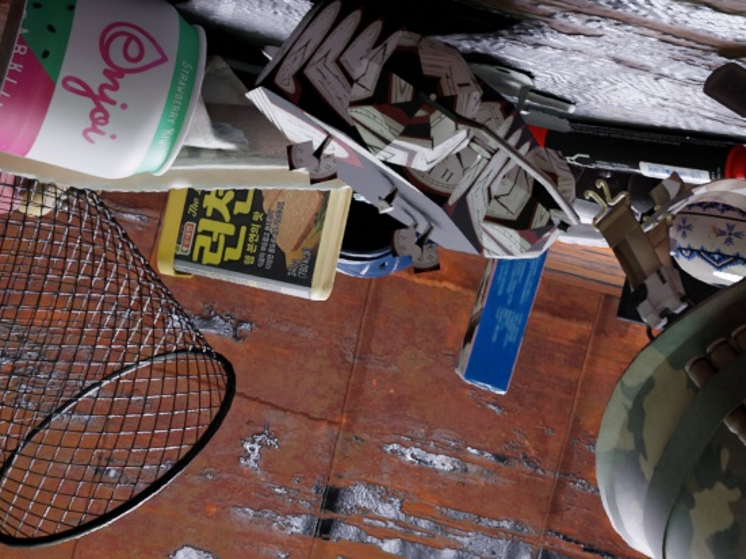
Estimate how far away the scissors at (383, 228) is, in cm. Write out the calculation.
Edge pixels: (345, 226), (599, 242)
Actual size parallel to the image plane ≈ 13.6 cm
Size in the image = √((599 − 345)² + (242 − 226)²) = 255 px
Focal length ≈ 1240 px
Distance = focal length × actual size / size in the image = 1240 × 13.6 / 255 = 66.1 cm
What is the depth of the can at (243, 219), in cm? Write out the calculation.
Edge pixels: (227, 67), (182, 276)
Actual size parallel to the image plane ≈ 13.4 cm
Size in the image = √((227 − 182)² + (276 − 67)²) = 214 px
Distance = focal length × actual size / size in the image = 1240 × 13.4 / 214 = 77.6 cm
